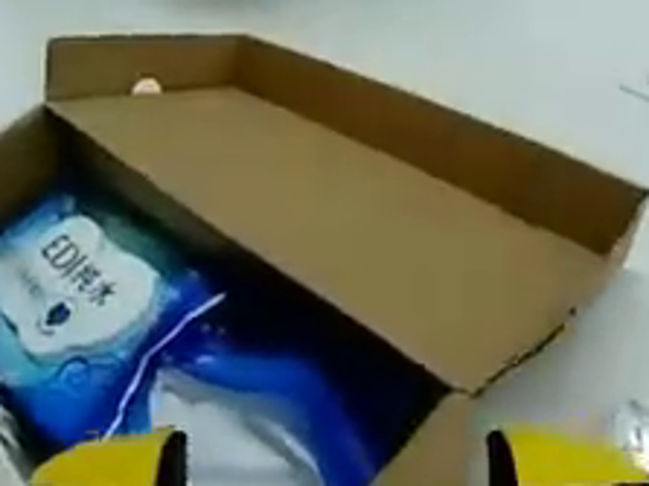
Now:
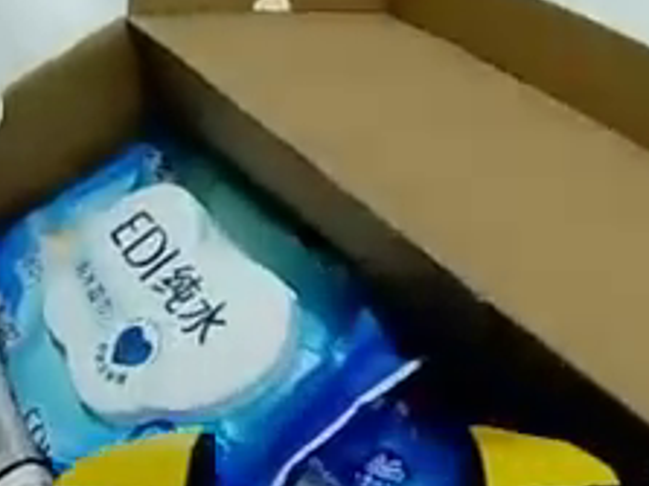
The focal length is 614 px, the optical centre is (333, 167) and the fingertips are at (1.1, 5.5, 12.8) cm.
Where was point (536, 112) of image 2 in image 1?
[333, 149]
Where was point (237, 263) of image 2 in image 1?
[122, 259]
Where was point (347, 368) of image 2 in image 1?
[183, 302]
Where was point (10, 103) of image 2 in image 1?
out of view
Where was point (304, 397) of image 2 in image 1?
[160, 323]
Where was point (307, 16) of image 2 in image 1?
[173, 93]
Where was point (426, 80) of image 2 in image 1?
[256, 135]
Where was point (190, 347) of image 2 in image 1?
[94, 309]
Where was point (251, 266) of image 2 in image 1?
[131, 259]
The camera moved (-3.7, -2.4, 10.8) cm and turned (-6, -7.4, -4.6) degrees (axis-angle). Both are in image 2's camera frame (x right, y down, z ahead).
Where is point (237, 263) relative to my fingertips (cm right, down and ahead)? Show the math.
Match in image 1: (122, 259)
Lens distortion: small
Corrected for the turn = (122, 259) rotated by (6, 7.4, 4.6) degrees = (205, 179)
Shift in y = 179 - 263 = -84 px
Pixels from centre = 179 - 167 = 12 px
Depth = (focal length * move down - pixels from centre * move ahead) / shift = (614 * (-2.4) - 12 * 10.8) / (-84) = (-1473.6 - 129.6) / (-84) = -1603.2 / (-84) = 19.1 cm
Right of the camera = (x - centre x) * depth / focal length = (237 - 333) * 19.1 / 614 = -3.0 cm
Down from the camera = (y - centre y) * depth / focal length = (263 - 167) * 19.1 / 614 = 3.0 cm
From the fingertips = (right, down, depth) - fingertips = (-3.0, 3.0, 19.1) - (1.1, 5.5, 12.8) = (-4.1, -2.5, 6.3) cm
Between the fingers? no
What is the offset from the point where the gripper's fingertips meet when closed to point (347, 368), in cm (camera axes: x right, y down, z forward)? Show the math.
Match in image 1: (183, 302)
Lens distortion: small
Corrected for the turn = (183, 302) rotated by (6, 7.4, 4.6) degrees = (259, 225)
Shift in y = 225 - 368 = -143 px
Pixels from centre = 225 - 167 = 58 px
Depth = (focal length * move down - pixels from centre * move ahead) / shift = (614 * (-2.4) - 58 * 10.8) / (-143) = (-1473.6 - 626.4) / (-143) = -2100 / (-143) = 14.7 cm
Right of the camera: about 0.3 cm
Down from the camera: about 5.0 cm
From the fingertips = (right, down, depth) - fingertips = (0.3, 5.0, 14.7) - (1.1, 5.5, 12.8) = (-0.8, -0.5, 1.9) cm
Between the fingers? no
